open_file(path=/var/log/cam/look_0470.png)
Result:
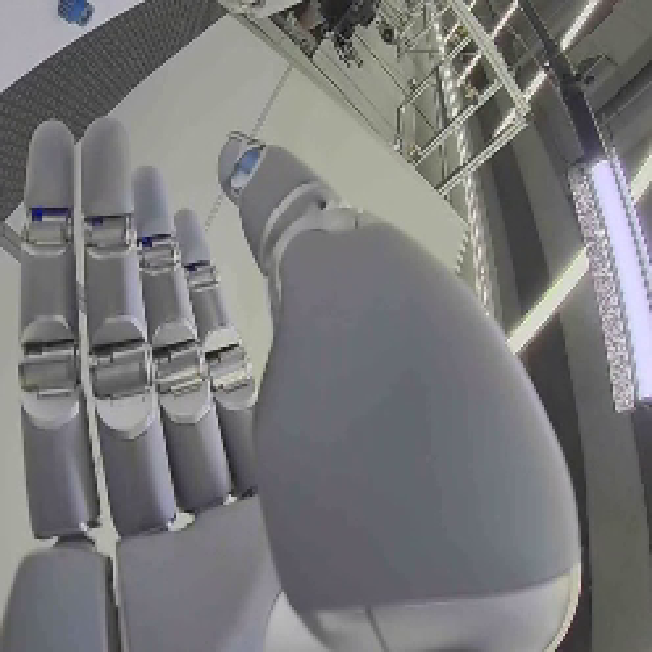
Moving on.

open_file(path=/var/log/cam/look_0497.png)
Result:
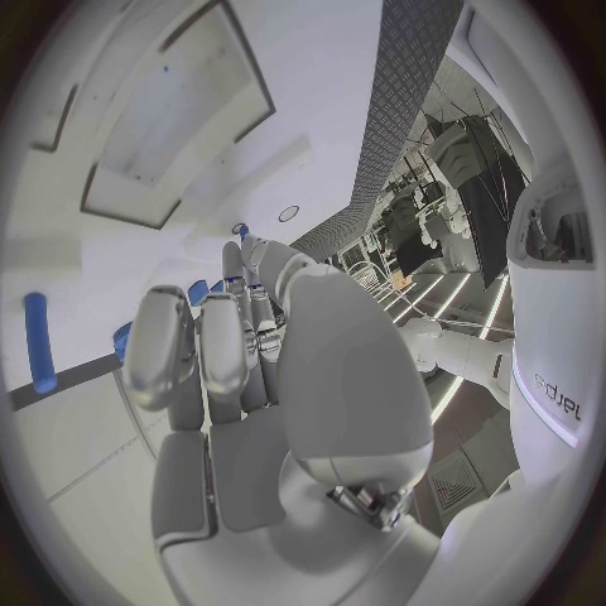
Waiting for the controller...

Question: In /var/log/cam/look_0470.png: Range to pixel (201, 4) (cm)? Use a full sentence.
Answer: Along the camera's viewing axis, pixel (201, 4) is 44.1 cm out.

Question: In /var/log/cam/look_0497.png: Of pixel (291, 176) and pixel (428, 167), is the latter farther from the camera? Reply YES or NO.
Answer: YES

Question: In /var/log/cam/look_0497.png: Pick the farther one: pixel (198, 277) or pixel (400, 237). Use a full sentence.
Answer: Comparing how far pixel (198, 277) and pixel (400, 237) are from the camera, the farther is pixel (400, 237).

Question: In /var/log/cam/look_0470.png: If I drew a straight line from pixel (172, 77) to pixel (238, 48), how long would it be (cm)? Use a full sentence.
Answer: Measured point to point, pixel (172, 77) and pixel (238, 48) are 22.1 cm apart.

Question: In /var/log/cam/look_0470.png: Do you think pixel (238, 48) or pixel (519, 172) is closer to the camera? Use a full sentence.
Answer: For pixel (238, 48) versus pixel (519, 172), closer to the camera is pixel (238, 48).

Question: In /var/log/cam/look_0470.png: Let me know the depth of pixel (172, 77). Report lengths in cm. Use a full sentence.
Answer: The camera is separated from pixel (172, 77) by 86.3 cm.

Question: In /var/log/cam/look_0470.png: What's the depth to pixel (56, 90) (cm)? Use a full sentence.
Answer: From the look of it, pixel (56, 90) is 22.8 cm from the camera.

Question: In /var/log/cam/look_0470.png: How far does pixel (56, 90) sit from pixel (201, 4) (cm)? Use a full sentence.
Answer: The Euclidean distance from pixel (201, 4) to pixel (56, 90) measures 32.5 cm.

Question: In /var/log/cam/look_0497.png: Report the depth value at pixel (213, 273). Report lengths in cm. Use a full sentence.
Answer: The picture puts pixel (213, 273) at a depth of 17.9 cm.

